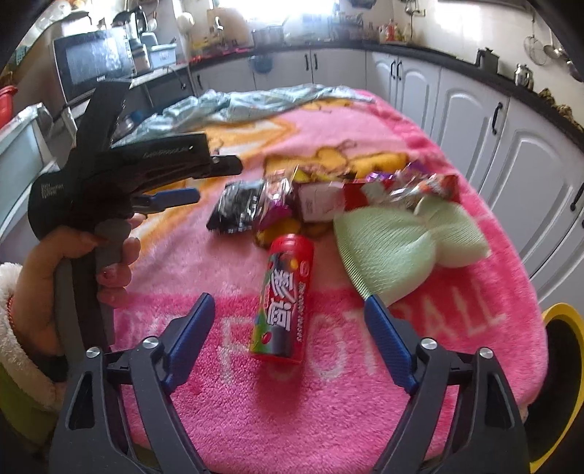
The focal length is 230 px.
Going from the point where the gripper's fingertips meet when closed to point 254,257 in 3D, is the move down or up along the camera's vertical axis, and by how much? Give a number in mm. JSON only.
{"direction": "up", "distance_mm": 21}

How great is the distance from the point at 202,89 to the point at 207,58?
25.2 cm

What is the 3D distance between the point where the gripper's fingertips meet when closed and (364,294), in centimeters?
5.2

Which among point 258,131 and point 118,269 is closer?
point 118,269

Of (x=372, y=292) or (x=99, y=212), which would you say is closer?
(x=99, y=212)

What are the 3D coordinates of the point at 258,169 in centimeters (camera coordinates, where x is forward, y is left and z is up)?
(28.7, 4.2, 9.3)

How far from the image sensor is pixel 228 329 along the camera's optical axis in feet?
0.501

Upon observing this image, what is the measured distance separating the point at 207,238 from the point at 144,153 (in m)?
0.123

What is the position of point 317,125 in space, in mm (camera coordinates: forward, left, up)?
(370, -50, 209)

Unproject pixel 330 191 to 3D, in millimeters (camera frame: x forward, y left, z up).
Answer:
(180, -33, 39)

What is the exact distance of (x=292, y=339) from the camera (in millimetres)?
122

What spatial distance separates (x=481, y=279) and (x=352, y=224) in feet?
0.454

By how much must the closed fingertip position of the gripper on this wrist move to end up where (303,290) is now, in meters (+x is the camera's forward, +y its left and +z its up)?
(0.015, -0.007, 0.003)

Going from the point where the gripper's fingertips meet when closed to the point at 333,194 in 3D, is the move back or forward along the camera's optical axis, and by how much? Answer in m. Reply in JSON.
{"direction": "forward", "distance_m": 0.052}

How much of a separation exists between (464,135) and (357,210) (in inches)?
34.55

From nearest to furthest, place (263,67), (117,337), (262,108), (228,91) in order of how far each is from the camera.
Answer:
(117,337)
(262,108)
(263,67)
(228,91)

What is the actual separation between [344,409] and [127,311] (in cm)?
20.3

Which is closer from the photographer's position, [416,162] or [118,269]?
[118,269]

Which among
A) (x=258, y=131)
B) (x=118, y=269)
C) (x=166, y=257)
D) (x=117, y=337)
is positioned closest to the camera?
(x=118, y=269)

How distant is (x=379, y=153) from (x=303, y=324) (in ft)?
0.868

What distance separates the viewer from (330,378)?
4.88 inches

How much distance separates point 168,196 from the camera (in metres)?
0.206

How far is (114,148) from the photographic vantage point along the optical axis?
0.292 ft

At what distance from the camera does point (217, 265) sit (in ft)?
0.630

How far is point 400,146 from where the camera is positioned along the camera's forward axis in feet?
0.982

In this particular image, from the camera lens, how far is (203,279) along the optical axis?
183 millimetres

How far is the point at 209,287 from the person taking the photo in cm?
17.8
